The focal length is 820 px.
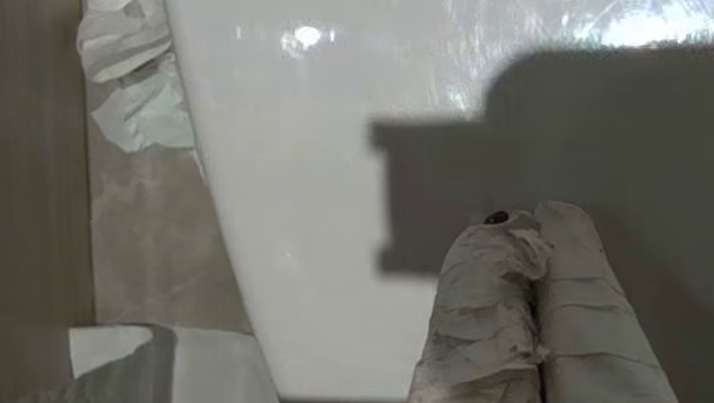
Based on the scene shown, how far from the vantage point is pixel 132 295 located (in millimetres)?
682

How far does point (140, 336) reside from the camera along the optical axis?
0.668 m

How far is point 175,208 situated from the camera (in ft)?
2.186

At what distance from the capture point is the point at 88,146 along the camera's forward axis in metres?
0.680

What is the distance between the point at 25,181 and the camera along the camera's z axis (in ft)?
2.036

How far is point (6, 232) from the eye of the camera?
1.971 feet

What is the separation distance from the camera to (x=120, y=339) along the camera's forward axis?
2.197 ft

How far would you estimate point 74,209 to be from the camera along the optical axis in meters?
0.673

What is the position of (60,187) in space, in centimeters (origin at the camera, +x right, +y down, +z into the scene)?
(-22.4, -1.0, 65.7)

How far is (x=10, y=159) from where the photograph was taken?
0.607m
